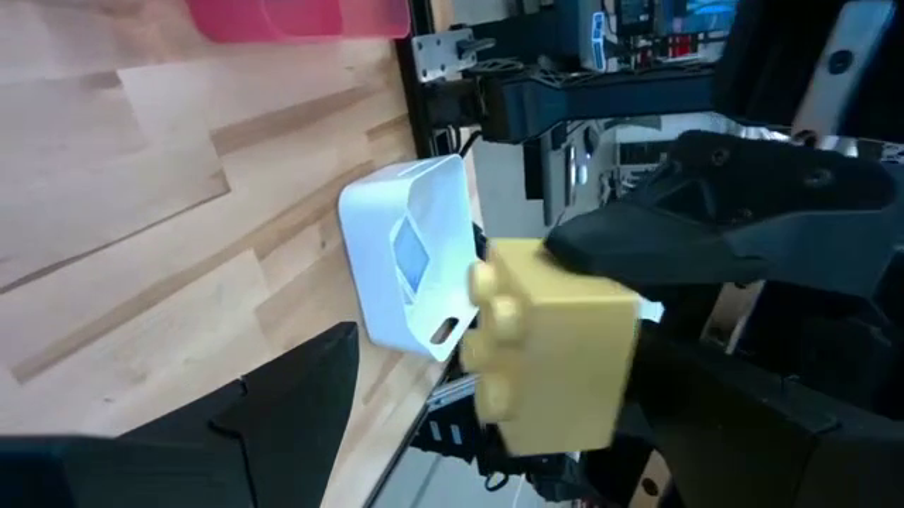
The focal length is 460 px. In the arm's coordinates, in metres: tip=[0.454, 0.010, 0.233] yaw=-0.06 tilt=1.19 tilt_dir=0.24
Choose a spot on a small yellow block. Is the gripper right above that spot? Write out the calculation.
Small yellow block: pixel (550, 346)
Going straight down, the gripper lands: left of the picture
Error right in the picture ≈ -0.028 m (measured parallel to the ground, though from here the point appears right of the landing spot)
Error up in the picture ≈ 0.007 m
Picture right, in the arm's axes = (cos(yaw), sin(yaw)) = (cos(-0.06), sin(-0.06)) = (0.998, -0.060)
Picture up, in the arm's axes = (-sin(yaw), cos(yaw)) = (0.060, 0.998)
Move = error right × picture right + error up × picture up = -0.028 × (0.998, -0.060) + 0.007 × (0.060, 0.998) = (-0.028, 0.009) m
New position = tip + move = (0.454, 0.010) + (-0.028, 0.009) = (0.426, 0.019) m
Distance to move = √((-0.028)² + 0.009²) = 0.029 m
Lined up (within 0.02 m)? 0.029 ≥ 0.02, so no
